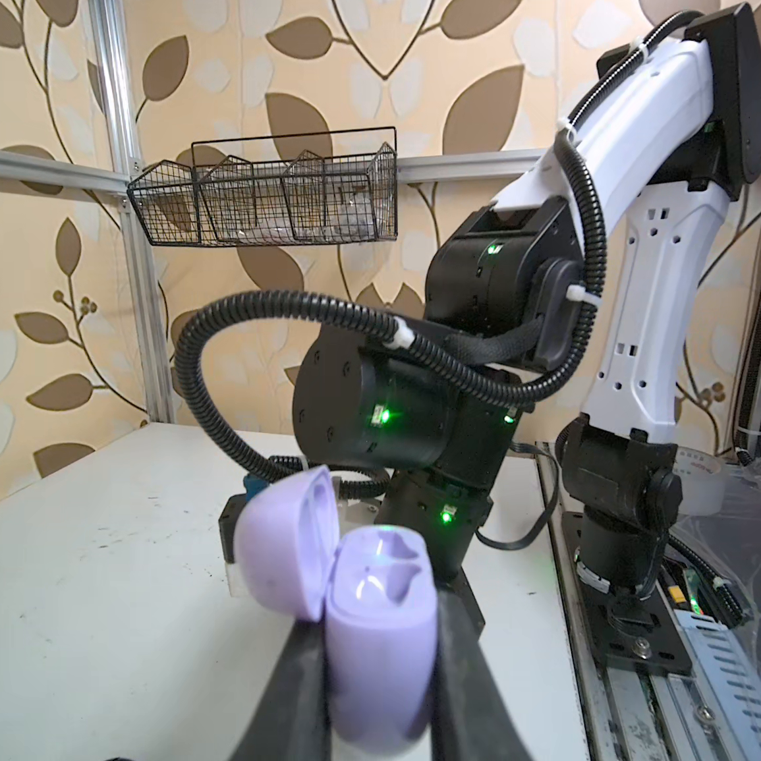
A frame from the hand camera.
Would the gripper, opening to 5 cm, be wide enough for the lid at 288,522? Return a boolean.
True
Where the lid at 288,522 currently is, that's where the lilac charging case at 367,582 should go; what's the move in the camera's left/right, up/down and forward/back directions?
Left 1.4 cm; up 1.0 cm; back 0.0 cm.
